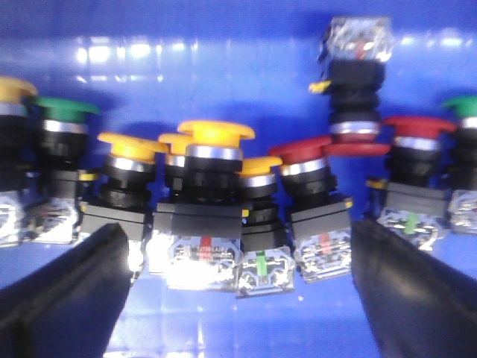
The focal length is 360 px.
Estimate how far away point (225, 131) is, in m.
0.176
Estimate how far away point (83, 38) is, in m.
0.229
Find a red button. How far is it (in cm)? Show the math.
Position in the image: (303, 151)
Edge pixels: (298, 141), (303, 162)
Apparent size = √((303 - 298)² + (162 - 141)²) = 22 px
Real size ≈ 1.2 cm
Depth = focal length × real size / apparent size = 360 × 1.2 / 22 = 19.6 cm
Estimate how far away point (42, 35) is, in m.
0.228
